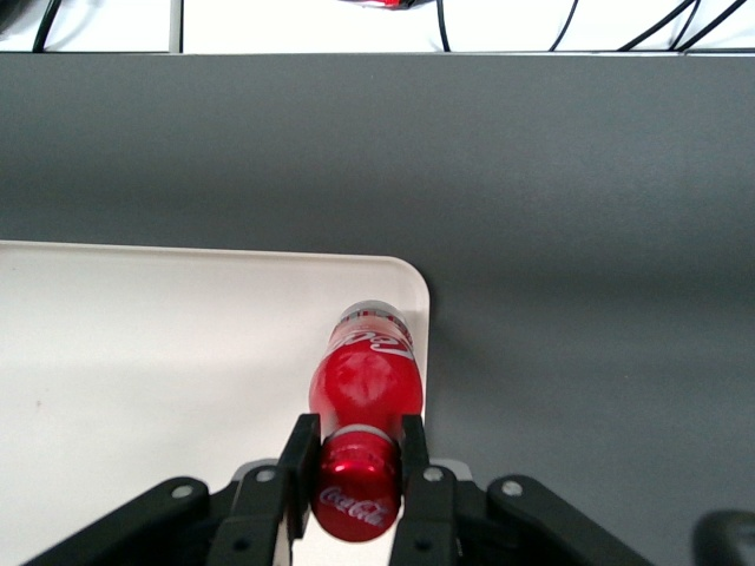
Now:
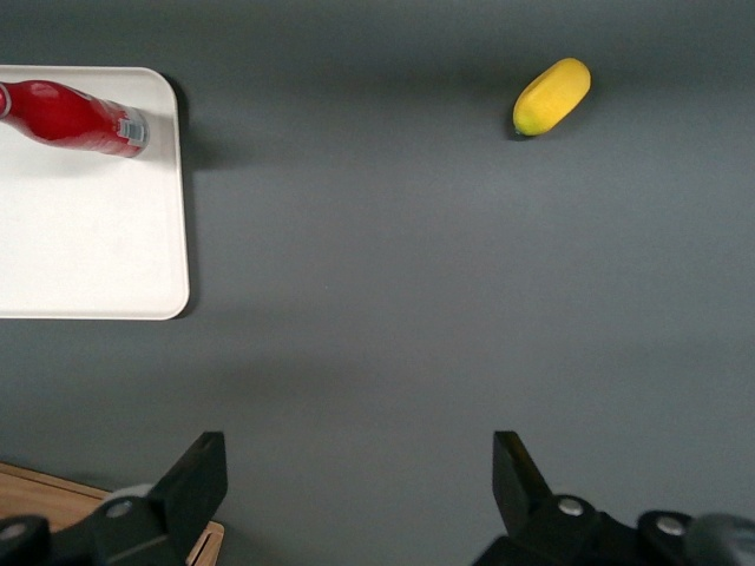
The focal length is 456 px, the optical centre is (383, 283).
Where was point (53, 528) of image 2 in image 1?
on the gripper
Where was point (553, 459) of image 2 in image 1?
out of view
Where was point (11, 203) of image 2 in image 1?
[181, 424]
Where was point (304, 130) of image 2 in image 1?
[594, 341]
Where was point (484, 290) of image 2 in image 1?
out of view
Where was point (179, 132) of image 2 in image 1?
[426, 339]
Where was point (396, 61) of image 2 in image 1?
[716, 259]
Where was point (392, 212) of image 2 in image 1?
[712, 457]
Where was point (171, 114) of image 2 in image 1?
[418, 316]
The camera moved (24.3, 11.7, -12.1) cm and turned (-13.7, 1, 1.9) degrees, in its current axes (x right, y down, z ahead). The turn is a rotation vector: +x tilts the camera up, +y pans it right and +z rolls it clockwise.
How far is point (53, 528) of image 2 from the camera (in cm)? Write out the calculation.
Same point in image 1: it moves with the camera, so can't triangulate
Depth by eye ~ 49.7 cm
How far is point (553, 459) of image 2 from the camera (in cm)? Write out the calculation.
Same point in image 1: out of view, so can't triangulate
Depth by eye ~ 55.6 cm
